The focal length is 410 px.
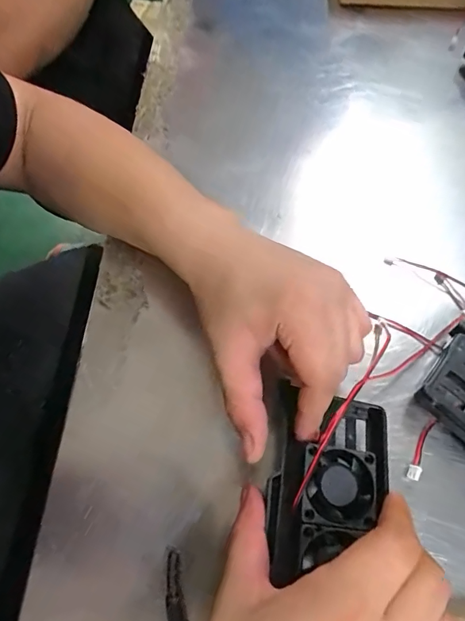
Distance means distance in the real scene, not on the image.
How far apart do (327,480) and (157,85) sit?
1.456ft

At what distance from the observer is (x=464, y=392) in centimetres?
26.5

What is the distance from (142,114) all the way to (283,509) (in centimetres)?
41.0

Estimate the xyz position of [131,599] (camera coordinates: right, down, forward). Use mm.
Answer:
(-98, 283, 408)

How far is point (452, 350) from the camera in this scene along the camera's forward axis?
27.9 cm

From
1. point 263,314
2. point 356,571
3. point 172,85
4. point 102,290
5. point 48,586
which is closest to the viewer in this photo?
point 356,571

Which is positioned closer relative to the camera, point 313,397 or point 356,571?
point 356,571

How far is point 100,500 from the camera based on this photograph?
456 millimetres

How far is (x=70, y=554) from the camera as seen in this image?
1.398ft

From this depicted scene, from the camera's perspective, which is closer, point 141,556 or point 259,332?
point 259,332

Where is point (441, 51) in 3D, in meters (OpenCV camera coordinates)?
(0.268, -0.331, 0.514)

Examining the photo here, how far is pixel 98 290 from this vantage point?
0.339 m

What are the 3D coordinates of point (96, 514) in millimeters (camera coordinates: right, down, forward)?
(-144, 219, 450)

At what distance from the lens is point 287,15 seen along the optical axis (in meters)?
0.538

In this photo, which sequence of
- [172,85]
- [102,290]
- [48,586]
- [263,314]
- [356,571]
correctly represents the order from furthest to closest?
1. [172,85]
2. [48,586]
3. [102,290]
4. [263,314]
5. [356,571]

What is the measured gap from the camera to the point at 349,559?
0.175 metres

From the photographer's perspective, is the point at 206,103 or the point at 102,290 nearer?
the point at 102,290

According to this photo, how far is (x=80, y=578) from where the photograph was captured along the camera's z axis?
0.414 metres

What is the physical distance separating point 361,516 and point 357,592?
0.183 feet

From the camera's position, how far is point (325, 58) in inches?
18.90

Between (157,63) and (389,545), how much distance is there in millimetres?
530

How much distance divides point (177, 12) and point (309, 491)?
2.004 feet
